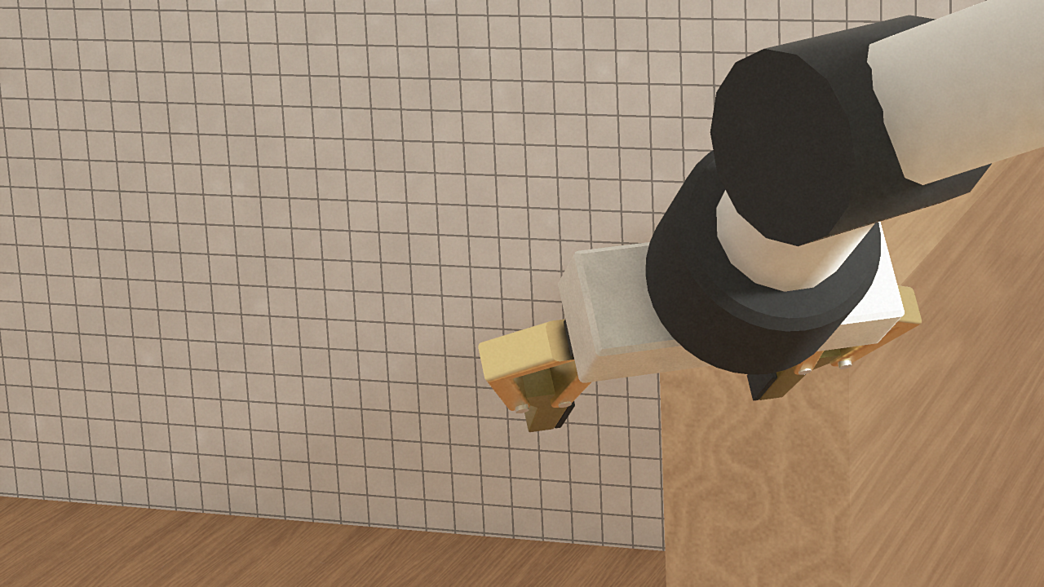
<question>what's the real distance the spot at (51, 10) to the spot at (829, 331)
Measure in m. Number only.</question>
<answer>2.28</answer>
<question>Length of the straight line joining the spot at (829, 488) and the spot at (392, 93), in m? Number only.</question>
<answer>1.35</answer>
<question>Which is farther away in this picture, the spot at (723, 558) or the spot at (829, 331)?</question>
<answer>spot at (723, 558)</answer>
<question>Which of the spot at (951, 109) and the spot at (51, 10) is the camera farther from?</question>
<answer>spot at (51, 10)</answer>
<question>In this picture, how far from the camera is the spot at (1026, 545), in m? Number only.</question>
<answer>2.10</answer>
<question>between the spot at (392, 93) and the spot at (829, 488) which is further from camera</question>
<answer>spot at (392, 93)</answer>
